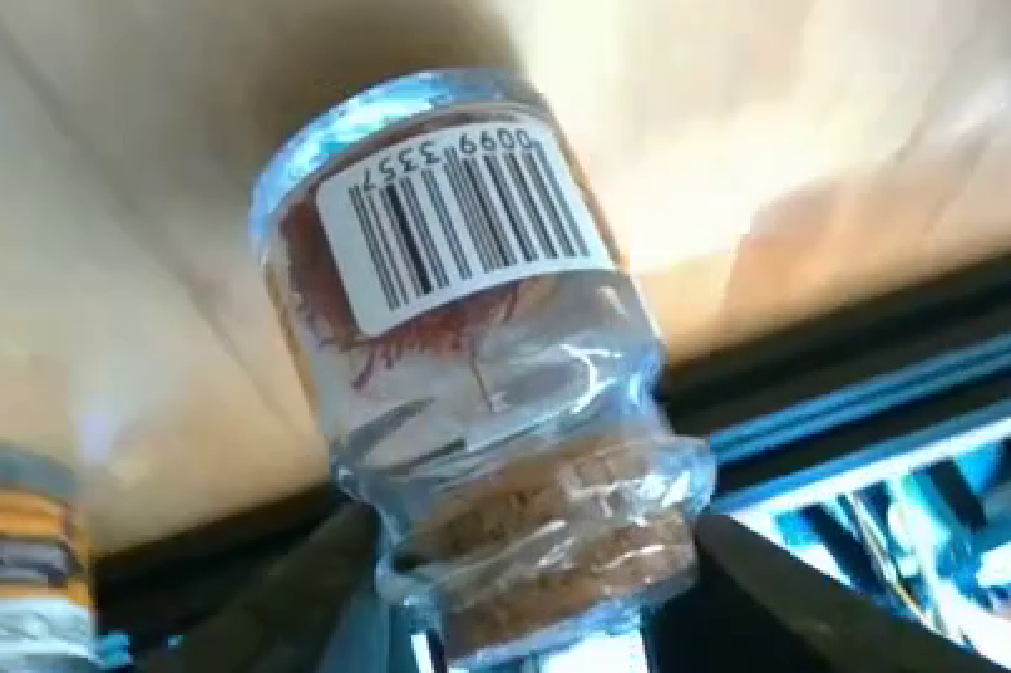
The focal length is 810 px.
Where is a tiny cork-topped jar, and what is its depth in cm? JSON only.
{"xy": [480, 352], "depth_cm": 8.0}
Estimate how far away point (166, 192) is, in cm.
10.2
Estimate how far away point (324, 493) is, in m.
0.183
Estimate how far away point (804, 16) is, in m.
0.108
